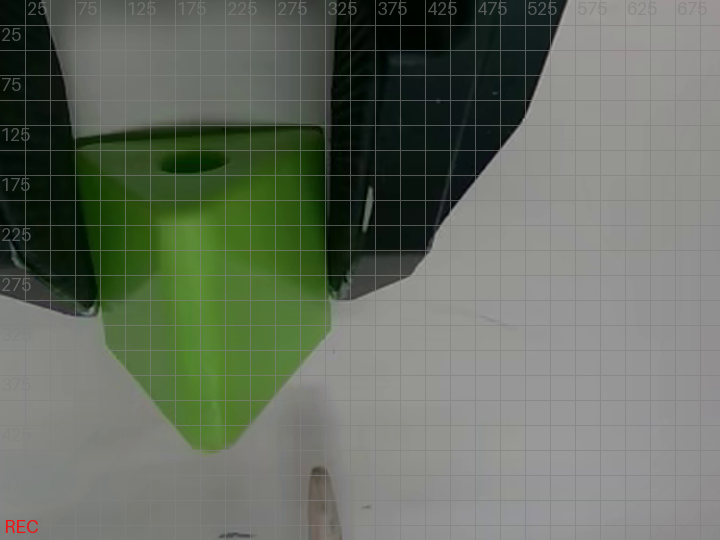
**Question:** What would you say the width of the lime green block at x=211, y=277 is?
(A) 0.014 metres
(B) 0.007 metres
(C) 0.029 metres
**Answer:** (C) 0.029 metres

